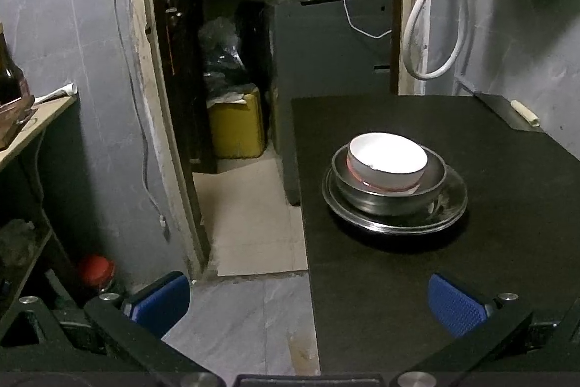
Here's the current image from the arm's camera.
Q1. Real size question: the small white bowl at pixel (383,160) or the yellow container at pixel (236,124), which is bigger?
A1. The yellow container.

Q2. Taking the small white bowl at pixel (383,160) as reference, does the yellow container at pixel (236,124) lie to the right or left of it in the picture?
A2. Left.

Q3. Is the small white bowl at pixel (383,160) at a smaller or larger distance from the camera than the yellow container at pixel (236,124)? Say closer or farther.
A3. Closer.

